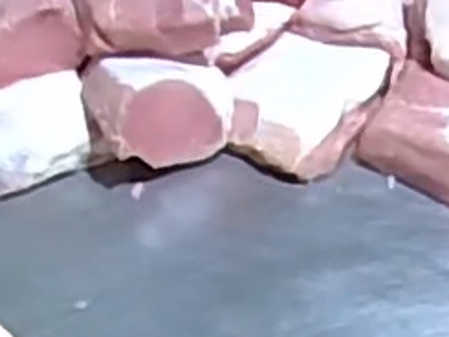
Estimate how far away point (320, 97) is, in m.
0.941
